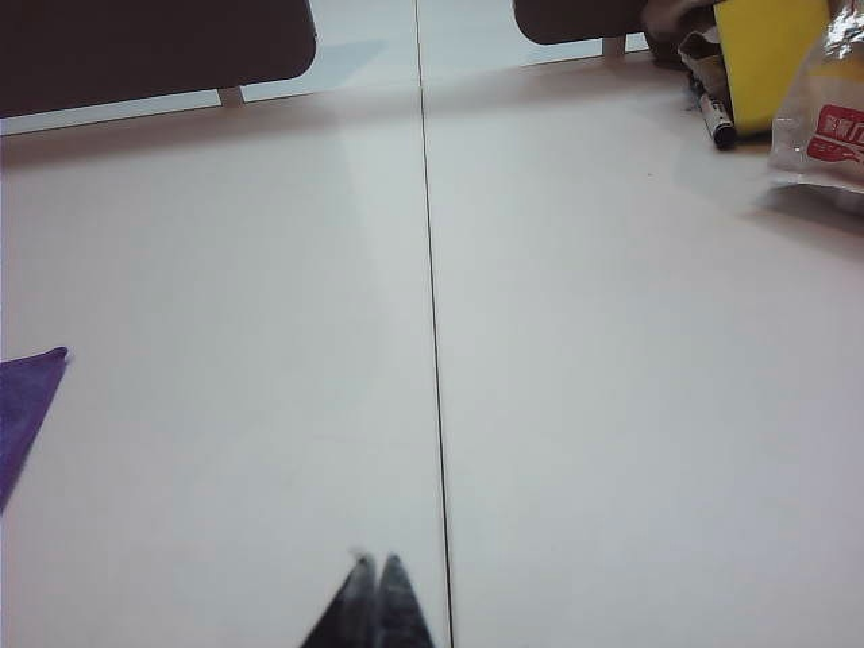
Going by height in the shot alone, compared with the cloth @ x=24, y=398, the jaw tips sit lower.
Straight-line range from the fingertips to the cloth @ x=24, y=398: 11.5 inches.
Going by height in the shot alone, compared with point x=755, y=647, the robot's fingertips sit higher.
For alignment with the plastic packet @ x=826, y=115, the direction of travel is right.
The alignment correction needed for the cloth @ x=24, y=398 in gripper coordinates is 8.0 inches left and 4.4 inches down.
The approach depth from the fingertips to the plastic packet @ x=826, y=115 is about 11.3 inches.
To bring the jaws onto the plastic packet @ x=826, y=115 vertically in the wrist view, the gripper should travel 0.1 inches up.
